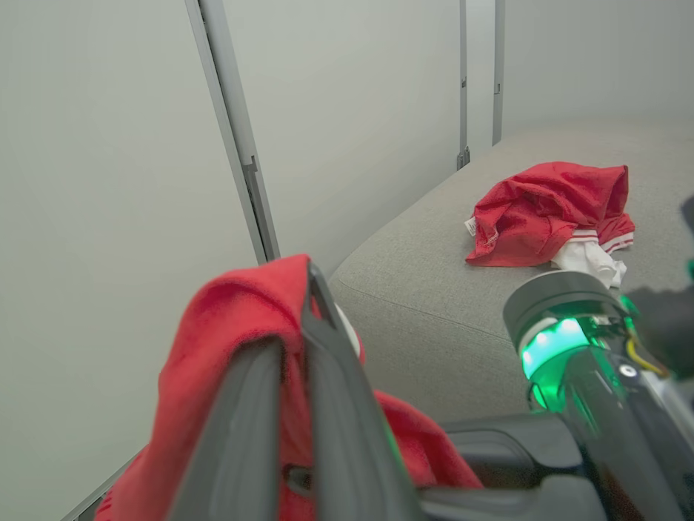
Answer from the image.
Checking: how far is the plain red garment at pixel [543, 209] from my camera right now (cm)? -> 47.7 cm
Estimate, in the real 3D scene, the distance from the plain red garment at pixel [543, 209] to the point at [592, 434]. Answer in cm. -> 42.5 cm
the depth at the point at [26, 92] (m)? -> 0.407 m
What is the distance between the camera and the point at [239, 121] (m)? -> 0.690 m
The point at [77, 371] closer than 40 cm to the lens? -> no
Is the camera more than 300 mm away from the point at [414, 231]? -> yes
